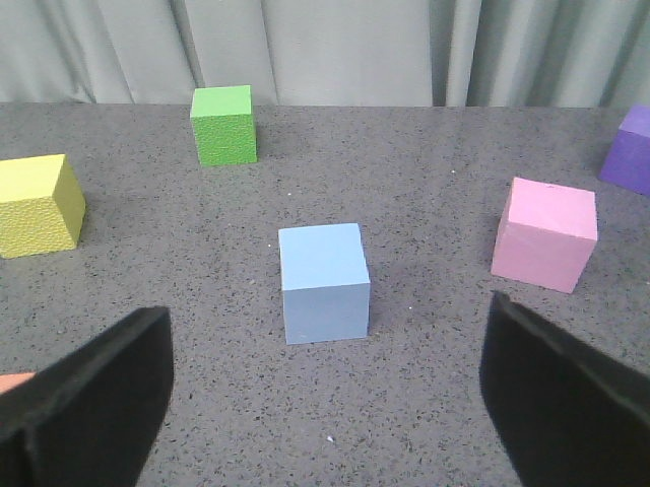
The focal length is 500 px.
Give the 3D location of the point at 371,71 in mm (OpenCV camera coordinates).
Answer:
(55, -182, 608)

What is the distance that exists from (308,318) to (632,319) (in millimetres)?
246

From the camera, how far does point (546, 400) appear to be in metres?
0.083

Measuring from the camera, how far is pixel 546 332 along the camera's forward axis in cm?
8.7

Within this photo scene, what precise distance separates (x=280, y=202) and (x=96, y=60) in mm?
319

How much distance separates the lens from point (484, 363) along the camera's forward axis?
0.104 meters

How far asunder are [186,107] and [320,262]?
376 mm

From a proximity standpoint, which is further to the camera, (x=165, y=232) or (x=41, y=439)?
(x=165, y=232)

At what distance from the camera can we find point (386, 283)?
0.408 m

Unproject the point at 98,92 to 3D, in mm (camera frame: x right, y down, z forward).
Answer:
(-290, -163, 638)

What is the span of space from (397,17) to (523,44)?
0.157m

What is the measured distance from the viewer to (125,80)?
0.622 metres

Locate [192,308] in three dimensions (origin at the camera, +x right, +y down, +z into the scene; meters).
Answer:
(-0.104, 0.069, 0.390)

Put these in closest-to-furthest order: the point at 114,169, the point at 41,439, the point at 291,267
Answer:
the point at 41,439
the point at 291,267
the point at 114,169

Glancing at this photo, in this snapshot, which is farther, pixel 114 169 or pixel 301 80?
pixel 301 80

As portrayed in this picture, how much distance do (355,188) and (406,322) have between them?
169 mm

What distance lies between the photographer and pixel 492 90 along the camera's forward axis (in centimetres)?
64.3

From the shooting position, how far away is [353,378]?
13.53 inches

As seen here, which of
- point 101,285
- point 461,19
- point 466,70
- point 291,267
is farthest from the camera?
point 466,70

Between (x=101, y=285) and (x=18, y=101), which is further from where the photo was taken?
(x=18, y=101)

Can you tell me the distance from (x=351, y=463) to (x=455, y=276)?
0.175 metres

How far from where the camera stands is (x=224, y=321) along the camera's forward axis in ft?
1.251

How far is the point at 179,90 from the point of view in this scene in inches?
24.58
